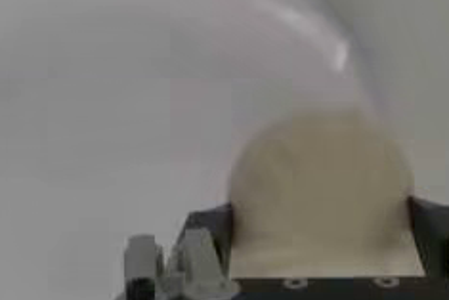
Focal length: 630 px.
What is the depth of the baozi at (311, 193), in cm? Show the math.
Physical size: about 6.8 cm
Edge pixels: (228, 195), (413, 191)
Size in the image = sqrt((413 - 228)^2 + (195 - 191)^2) = 185 px
Depth = focal length * physical size / size in the image = 630 * 6.8 / 185 = 23.2 cm
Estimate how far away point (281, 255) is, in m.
0.220
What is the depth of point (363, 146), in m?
0.235
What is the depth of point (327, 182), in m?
0.230
